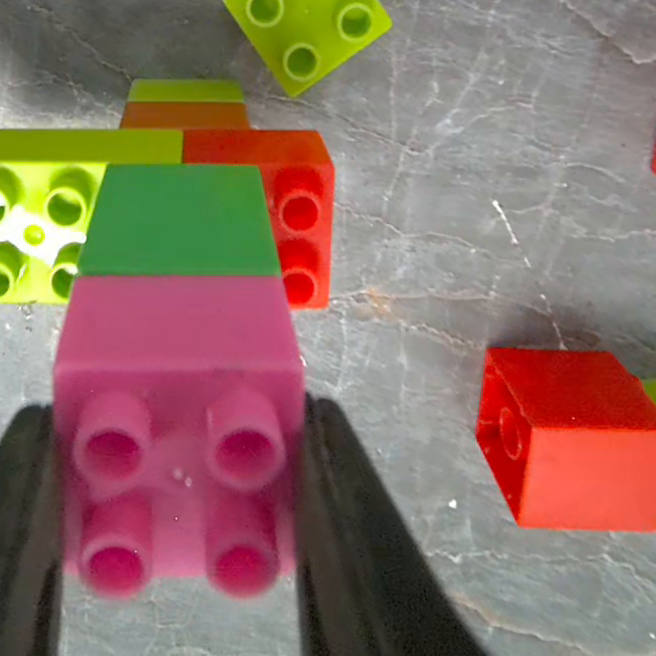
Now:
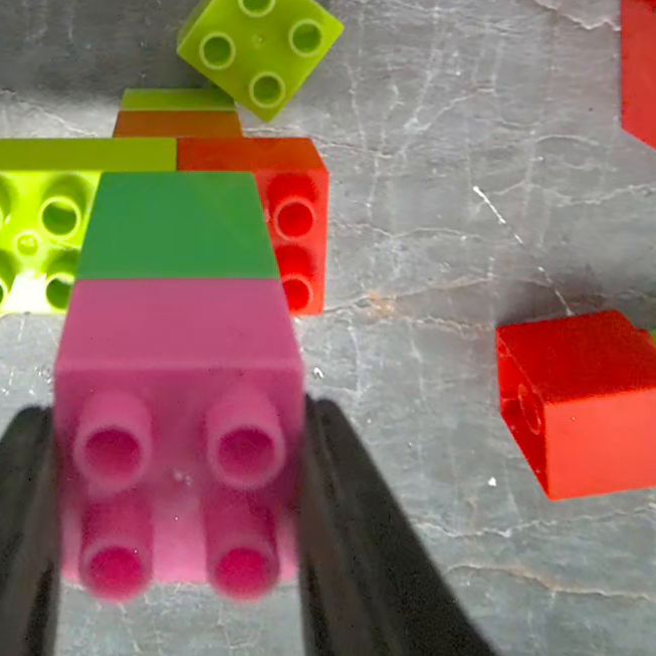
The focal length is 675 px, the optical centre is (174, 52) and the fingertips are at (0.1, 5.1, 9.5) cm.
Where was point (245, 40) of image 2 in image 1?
[294, 6]
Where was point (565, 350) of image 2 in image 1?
[555, 381]
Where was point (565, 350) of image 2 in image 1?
[555, 381]
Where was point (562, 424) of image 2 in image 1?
[547, 450]
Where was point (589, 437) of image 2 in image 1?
[570, 469]
